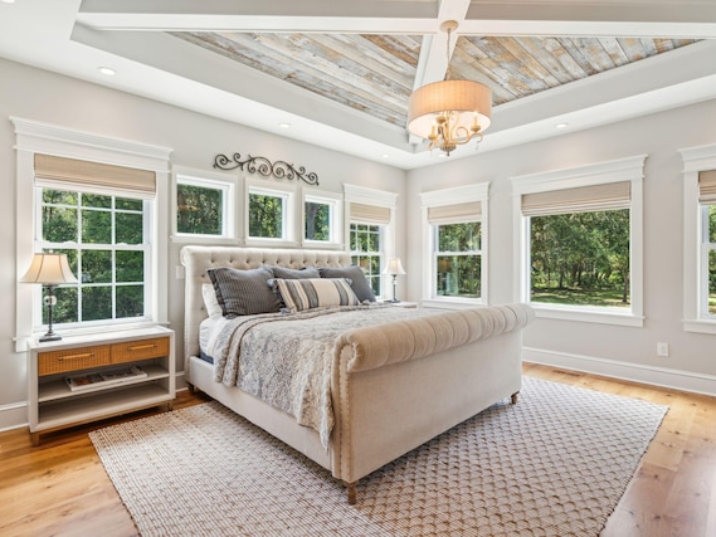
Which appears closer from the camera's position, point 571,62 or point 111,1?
point 111,1

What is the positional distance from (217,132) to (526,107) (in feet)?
10.3

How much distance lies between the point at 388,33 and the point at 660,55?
2318 millimetres

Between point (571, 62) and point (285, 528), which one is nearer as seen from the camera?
point (285, 528)

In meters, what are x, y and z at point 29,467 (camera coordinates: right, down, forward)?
(-1.88, 1.14, 2.13)

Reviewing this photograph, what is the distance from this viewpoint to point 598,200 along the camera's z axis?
400cm

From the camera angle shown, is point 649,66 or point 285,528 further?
point 649,66

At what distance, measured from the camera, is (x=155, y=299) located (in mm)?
3291

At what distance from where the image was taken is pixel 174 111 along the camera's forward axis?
3.42 m

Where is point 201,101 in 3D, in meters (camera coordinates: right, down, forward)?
(-1.38, -1.48, 3.34)

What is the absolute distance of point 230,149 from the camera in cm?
381

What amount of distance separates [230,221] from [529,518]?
3348mm

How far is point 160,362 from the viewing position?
3.09 metres

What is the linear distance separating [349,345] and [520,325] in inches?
68.6

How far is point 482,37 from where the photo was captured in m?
2.87

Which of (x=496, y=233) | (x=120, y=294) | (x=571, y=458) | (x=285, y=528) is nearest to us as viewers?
(x=285, y=528)

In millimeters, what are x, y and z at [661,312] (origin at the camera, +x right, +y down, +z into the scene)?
(2845, 415, 3662)

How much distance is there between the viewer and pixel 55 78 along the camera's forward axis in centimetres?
281

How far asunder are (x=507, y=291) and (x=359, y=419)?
3.41 m

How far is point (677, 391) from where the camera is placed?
351cm

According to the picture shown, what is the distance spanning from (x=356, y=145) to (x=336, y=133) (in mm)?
440

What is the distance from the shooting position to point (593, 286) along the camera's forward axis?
4.25 metres

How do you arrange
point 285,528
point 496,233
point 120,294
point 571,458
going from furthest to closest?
point 496,233, point 120,294, point 571,458, point 285,528
